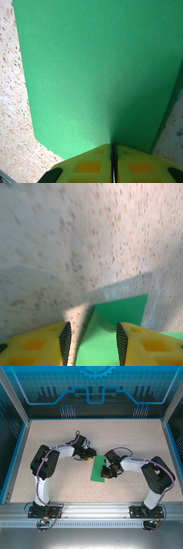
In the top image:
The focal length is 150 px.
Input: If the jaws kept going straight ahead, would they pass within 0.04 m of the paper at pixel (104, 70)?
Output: Nope
